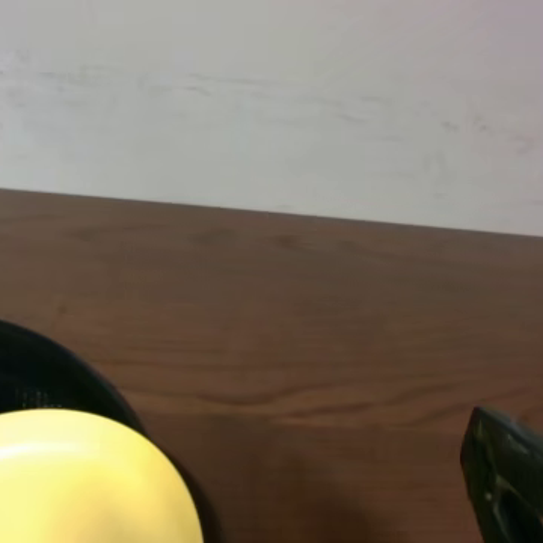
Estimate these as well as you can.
sideways alignment to the yellow plate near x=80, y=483 ... left: 7.1 centimeters
vertical fingertip jog to the yellow plate in wrist frame ... down: 13.6 centimeters
